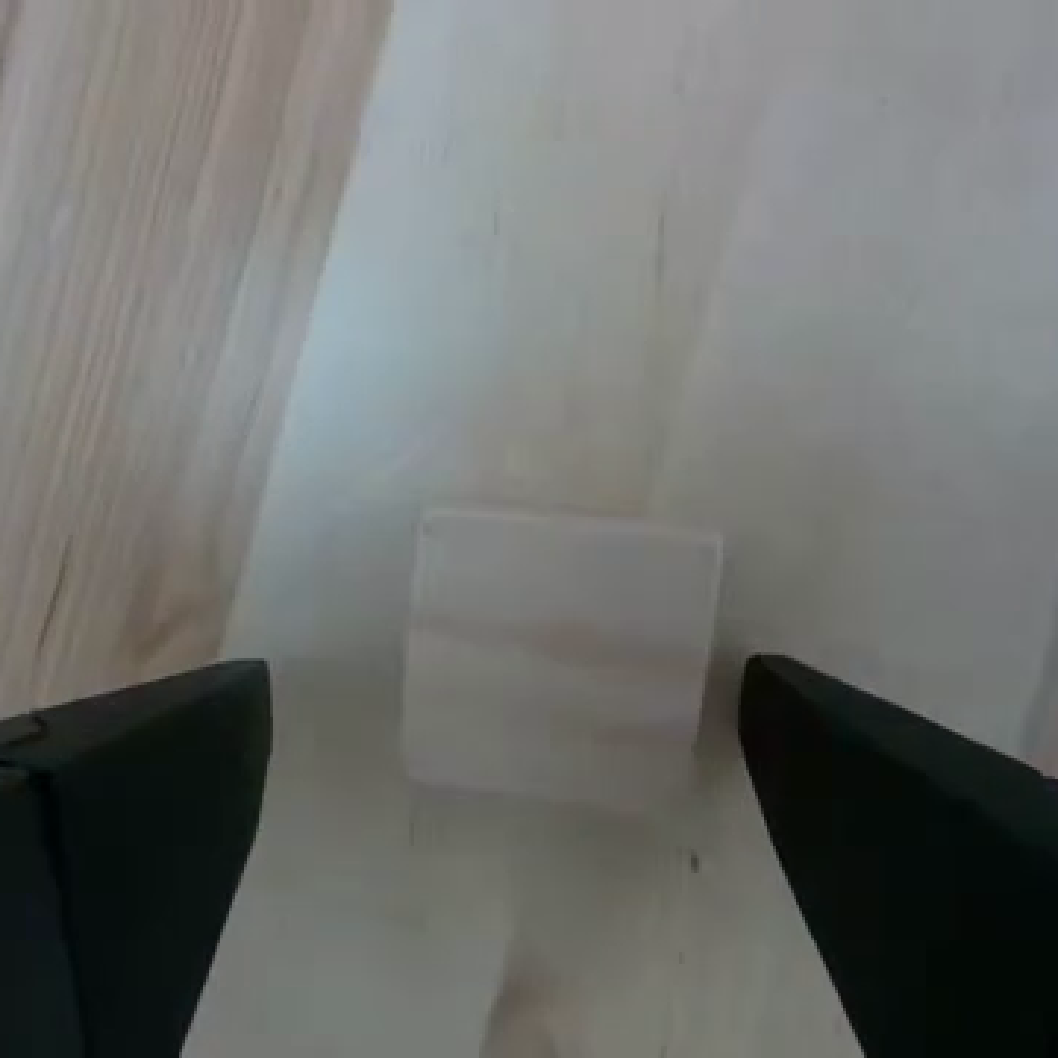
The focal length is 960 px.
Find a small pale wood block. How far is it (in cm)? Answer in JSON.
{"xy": [562, 612], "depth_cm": 10.6}
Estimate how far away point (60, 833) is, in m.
0.062
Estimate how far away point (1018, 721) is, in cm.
10.5
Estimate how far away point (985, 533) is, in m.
0.104
